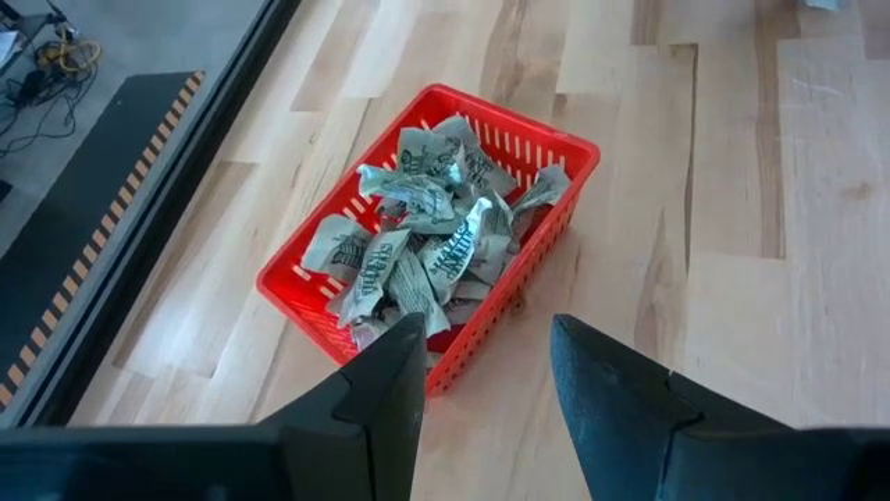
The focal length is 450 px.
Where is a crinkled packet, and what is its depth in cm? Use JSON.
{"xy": [341, 238], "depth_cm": 23.8}
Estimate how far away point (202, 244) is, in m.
0.33
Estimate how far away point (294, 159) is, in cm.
34.6
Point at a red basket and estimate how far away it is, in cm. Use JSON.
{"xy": [526, 145], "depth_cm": 23.9}
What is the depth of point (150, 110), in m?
1.94
